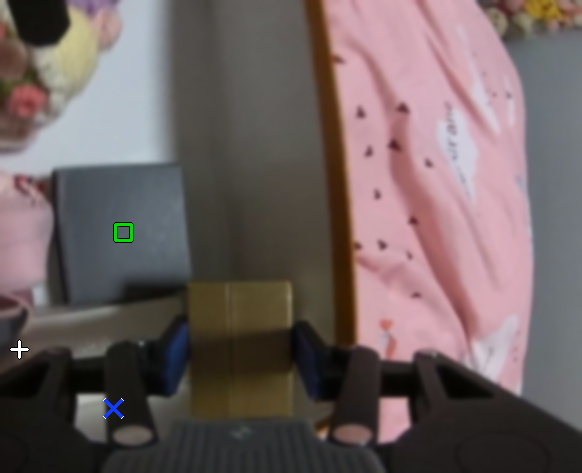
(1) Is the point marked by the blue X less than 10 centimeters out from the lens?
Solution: Yes.
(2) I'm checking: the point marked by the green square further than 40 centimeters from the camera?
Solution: No.
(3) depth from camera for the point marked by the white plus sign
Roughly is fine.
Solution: 15 centimeters.
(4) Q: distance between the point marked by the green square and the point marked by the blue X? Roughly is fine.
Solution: 14 centimeters.
